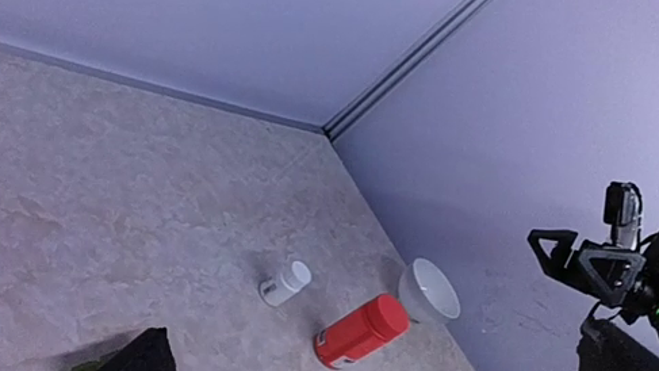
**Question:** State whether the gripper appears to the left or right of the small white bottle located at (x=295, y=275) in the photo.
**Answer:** right

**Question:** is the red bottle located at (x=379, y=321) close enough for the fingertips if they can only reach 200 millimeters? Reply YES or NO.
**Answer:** NO

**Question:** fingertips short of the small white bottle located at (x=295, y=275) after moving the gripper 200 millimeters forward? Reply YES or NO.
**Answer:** YES

